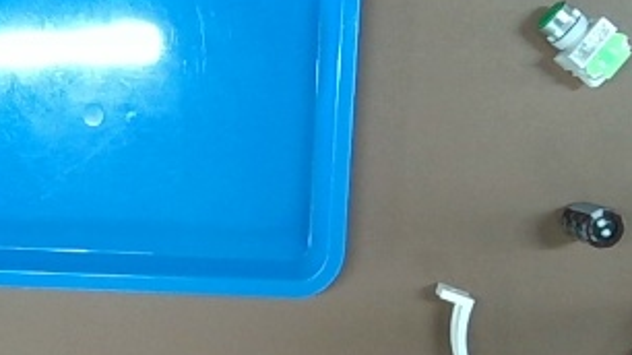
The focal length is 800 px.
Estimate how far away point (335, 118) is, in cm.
58.7
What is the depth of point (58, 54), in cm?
61.2
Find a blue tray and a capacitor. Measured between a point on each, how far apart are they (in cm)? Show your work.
Blue tray: pixel (133, 98), depth ≈ 61.6 cm
Capacitor: pixel (595, 226), depth ≈ 57.0 cm
Gap across the image ≈ 35.0 cm
Depth gap = 61.6 - 57.0 = 4.6 cm
Distance = √(gap across the image² + depth gap²) = √(35.0² + 4.6²) = 35.3 cm
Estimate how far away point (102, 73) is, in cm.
61.3
